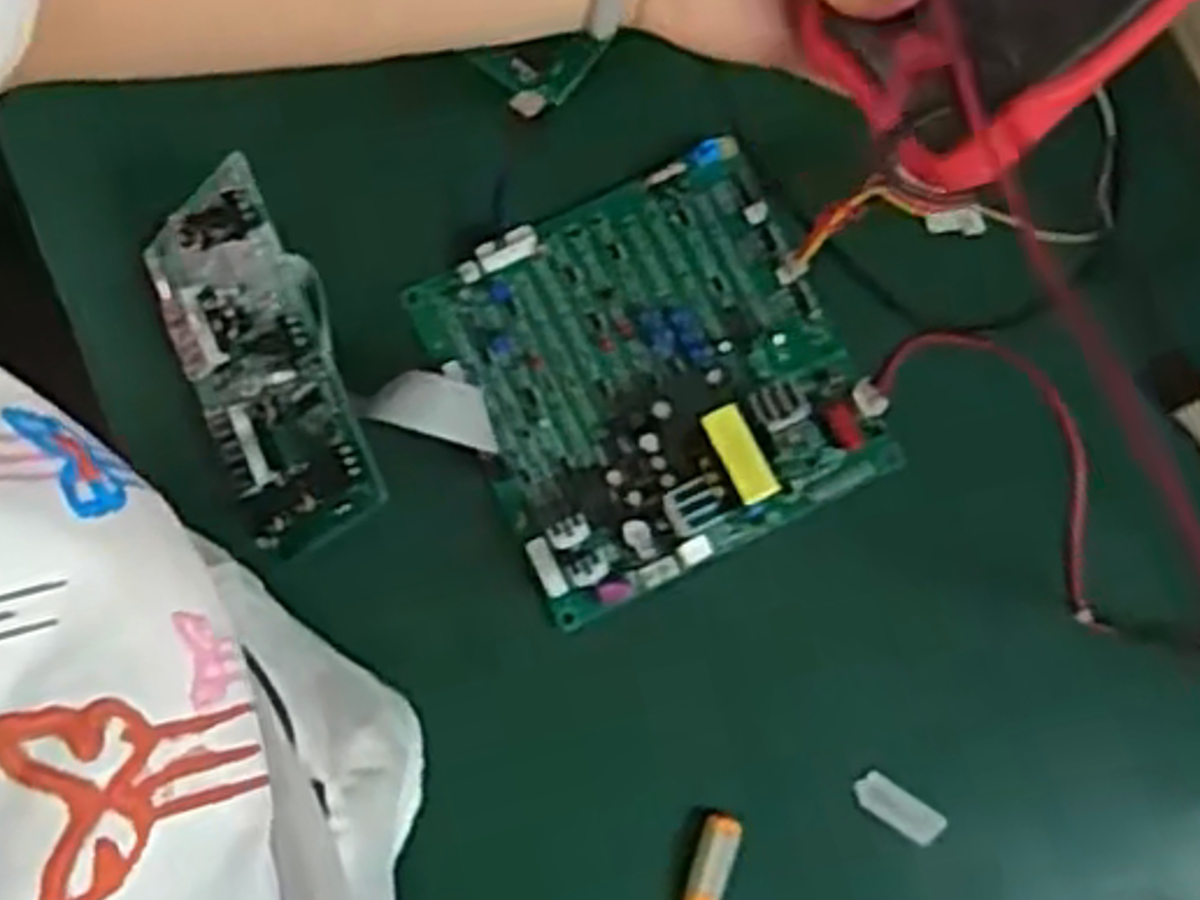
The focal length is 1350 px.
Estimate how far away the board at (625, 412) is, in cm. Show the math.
Endpoints: (498, 489), (831, 320)
Physical size ≈ 17.1 cm
Size in pixels = √((831 - 498)² + (489 - 320)²) = 373 px
Distance from the camera = focal length · physical size / size in pixels = 1350 · 17.1 / 373 = 61.9 cm
